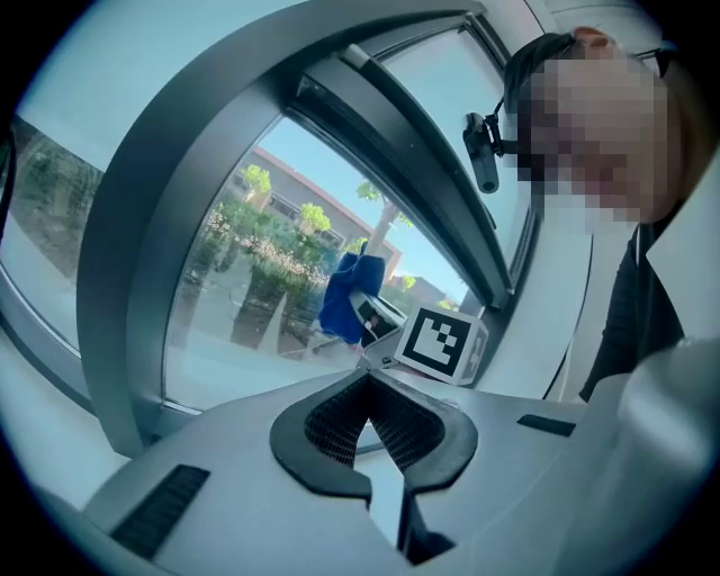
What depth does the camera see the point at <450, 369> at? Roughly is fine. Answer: 13 cm
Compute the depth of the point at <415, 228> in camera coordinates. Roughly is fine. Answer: 38 cm
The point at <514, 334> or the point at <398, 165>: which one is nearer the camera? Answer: The point at <398, 165>
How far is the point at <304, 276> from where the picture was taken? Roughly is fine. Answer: 30 cm
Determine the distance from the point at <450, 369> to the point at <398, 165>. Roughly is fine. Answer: 27 cm
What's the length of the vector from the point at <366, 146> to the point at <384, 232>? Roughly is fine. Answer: 17 cm
